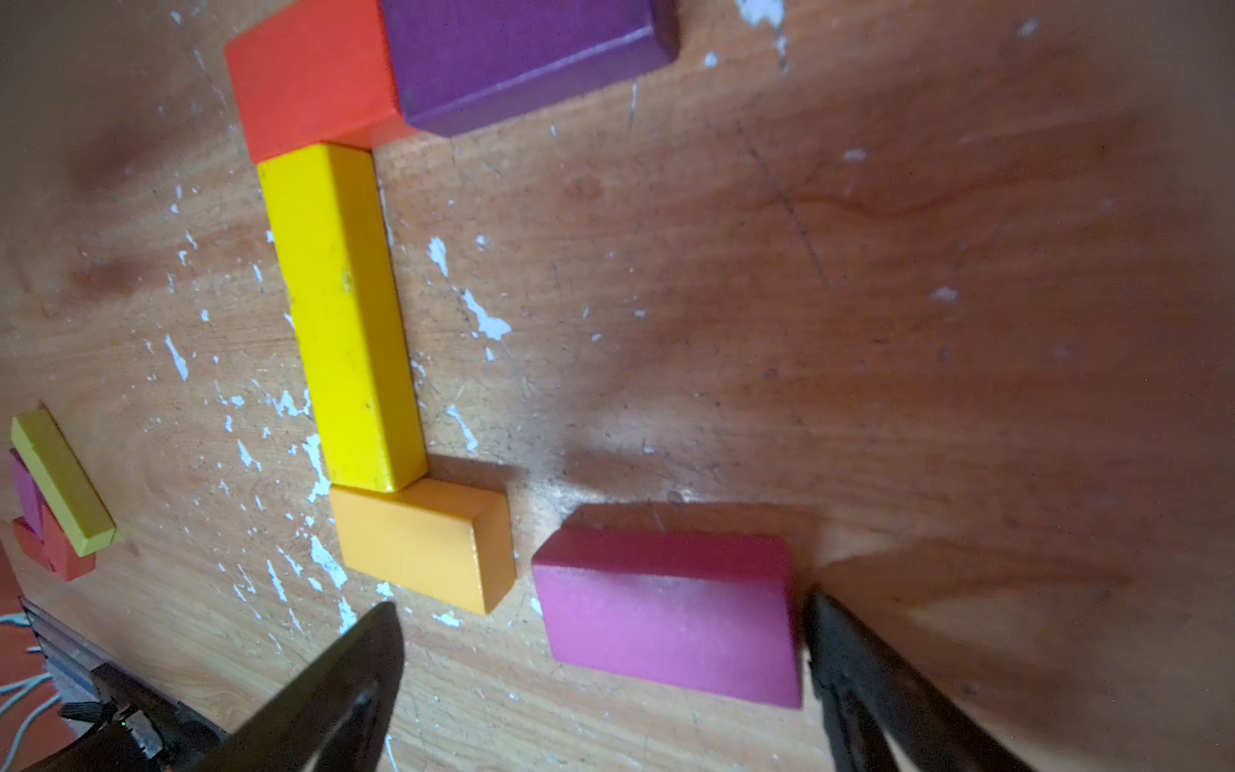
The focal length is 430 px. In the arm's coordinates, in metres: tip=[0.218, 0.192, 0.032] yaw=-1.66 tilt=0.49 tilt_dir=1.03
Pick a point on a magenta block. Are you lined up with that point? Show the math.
Magenta block: pixel (668, 615)
Where the gripper would land: (617, 606)
Gap right in the image ≈ 0.012 m
Gap up in the image ≈ 0.002 m
Image right, in the arm's axes = (cos(yaw), sin(yaw)) = (cos(-1.66), sin(-1.66)) = (-0.089, -0.996)
Image up, in the arm's axes = (-sin(yaw), cos(yaw)) = (0.996, -0.089)
Move = gap right * image right + gap up * image up = 0.012 * (-0.089, -0.996) + 0.002 * (0.996, -0.089) = (0.001, -0.012) m
Goal = tip + move = (0.218, 0.192) + (0.001, -0.012) = (0.219, 0.180) m
Length of the move = sqrt(0.001^2 + (-0.012)^2) = 0.012 m
Lined up (within 0.02 m)? 0.012 < 0.02, so yes
